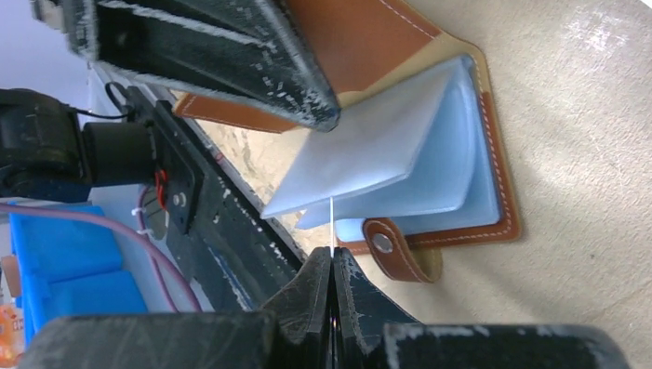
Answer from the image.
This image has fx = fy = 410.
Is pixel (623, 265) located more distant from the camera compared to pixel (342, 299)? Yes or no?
Yes.
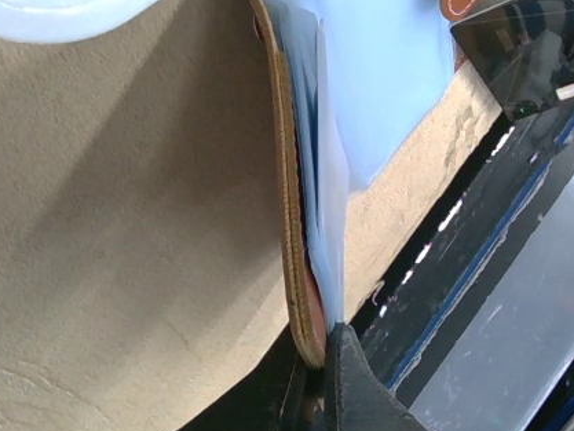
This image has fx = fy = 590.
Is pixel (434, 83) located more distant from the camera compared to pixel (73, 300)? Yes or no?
Yes.
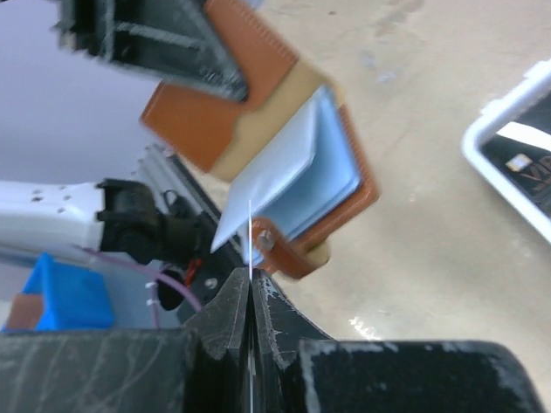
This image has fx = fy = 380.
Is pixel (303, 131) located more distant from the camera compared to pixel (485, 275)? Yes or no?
No.
